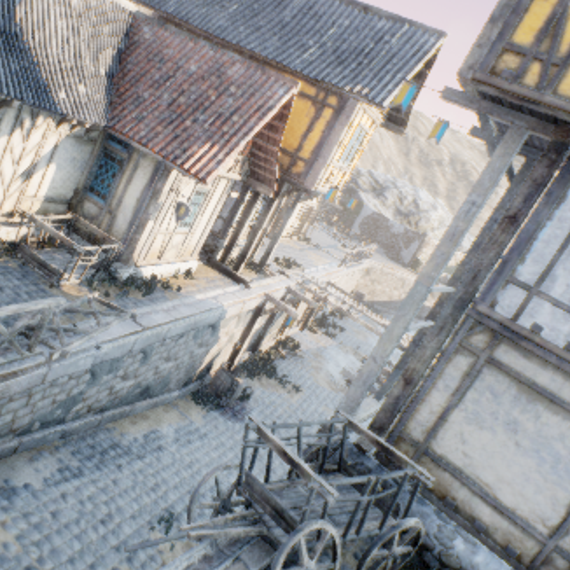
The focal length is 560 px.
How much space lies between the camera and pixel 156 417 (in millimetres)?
14726

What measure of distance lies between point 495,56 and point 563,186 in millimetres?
2114

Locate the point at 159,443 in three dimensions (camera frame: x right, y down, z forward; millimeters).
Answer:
(-3100, 3771, 13445)

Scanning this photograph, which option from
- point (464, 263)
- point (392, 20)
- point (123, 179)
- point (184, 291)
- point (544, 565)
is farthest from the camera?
point (392, 20)

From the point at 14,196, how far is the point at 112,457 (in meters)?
6.29

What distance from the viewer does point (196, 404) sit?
56.1ft

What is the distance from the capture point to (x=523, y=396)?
9.13 m

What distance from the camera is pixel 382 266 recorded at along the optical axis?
140 ft

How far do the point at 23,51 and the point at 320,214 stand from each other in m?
41.4

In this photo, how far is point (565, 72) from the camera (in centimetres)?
831

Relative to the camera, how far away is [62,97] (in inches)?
452

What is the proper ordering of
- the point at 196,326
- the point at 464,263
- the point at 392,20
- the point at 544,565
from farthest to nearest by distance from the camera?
the point at 392,20, the point at 196,326, the point at 464,263, the point at 544,565

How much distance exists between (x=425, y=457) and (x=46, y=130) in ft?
33.0

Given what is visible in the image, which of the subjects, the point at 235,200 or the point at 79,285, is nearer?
the point at 79,285

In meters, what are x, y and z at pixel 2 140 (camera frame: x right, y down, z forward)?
(-6.04, -3.09, 10.88)

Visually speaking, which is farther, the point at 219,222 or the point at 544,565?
the point at 219,222

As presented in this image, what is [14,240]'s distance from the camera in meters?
12.5

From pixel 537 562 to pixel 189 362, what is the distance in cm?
967

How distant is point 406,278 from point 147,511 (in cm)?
3640

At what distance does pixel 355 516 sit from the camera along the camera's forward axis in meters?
7.75

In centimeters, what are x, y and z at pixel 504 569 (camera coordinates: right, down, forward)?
(302, 405, 913)

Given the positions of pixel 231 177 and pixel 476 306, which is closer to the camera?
pixel 476 306

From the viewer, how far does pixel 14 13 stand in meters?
10.5
